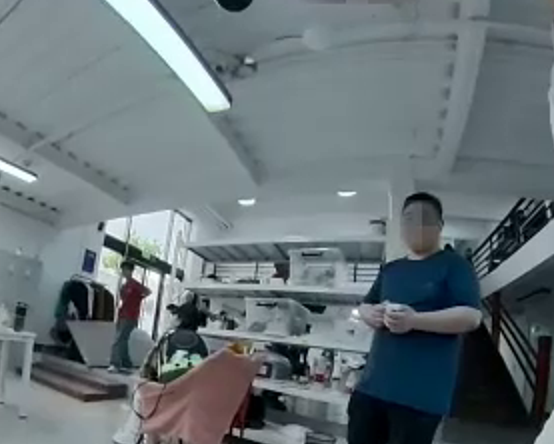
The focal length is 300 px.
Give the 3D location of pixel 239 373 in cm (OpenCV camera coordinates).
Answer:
(-18.5, 83.1, 152.9)

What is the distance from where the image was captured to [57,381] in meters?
2.822

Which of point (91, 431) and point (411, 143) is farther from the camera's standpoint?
point (411, 143)

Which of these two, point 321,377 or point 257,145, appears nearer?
point 321,377

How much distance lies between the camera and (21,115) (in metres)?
2.489

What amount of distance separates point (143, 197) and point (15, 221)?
7.875 feet

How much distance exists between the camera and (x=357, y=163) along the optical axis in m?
3.327

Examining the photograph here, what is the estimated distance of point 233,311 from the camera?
120.92 inches

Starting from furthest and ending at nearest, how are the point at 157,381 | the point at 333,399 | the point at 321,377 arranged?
the point at 321,377, the point at 333,399, the point at 157,381

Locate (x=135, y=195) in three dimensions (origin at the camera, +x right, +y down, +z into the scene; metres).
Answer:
(-2.011, -0.483, 4.187)

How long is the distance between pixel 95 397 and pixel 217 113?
132.64 inches

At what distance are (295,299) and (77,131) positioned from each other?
285.5cm

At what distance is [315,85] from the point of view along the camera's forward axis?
2499 millimetres

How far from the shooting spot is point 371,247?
2.627 m

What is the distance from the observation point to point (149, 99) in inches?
102.89

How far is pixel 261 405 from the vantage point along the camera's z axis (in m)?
2.337

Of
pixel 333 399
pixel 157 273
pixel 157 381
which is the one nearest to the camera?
pixel 157 381

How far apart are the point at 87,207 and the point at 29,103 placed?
8.024 feet

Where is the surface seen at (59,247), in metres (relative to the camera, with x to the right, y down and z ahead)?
(-3.938, 0.222, 4.669)

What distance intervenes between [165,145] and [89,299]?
3.328 meters

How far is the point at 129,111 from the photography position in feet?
8.932

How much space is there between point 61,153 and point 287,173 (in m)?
2.648

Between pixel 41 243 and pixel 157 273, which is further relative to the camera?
pixel 157 273
